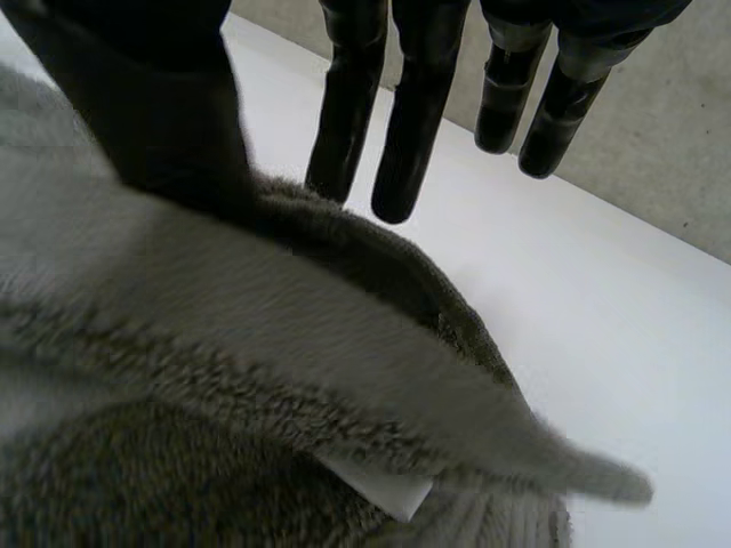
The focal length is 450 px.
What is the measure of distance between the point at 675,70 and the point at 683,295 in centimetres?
25.6

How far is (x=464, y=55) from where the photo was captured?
60.8 cm

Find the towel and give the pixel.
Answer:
[230, 377]

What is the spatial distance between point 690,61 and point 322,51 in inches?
19.42

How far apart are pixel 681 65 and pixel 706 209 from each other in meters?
0.168

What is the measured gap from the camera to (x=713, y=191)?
518 millimetres

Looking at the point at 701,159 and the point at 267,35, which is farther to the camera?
the point at 267,35

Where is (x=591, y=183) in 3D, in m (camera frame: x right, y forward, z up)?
(0.298, 0.581, 0.113)

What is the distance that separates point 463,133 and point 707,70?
274 millimetres

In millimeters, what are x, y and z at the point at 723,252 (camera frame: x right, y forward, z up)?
(433, 533, 21)

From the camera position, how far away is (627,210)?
56.8 cm

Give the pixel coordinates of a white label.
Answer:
(382, 485)

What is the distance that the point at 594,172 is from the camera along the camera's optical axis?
1.888 feet

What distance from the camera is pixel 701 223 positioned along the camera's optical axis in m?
0.534

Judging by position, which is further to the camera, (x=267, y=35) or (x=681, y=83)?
(x=267, y=35)

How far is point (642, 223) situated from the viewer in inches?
21.76

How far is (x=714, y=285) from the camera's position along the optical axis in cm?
48.0

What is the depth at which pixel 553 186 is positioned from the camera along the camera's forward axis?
56.1cm

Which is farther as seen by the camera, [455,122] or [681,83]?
[455,122]
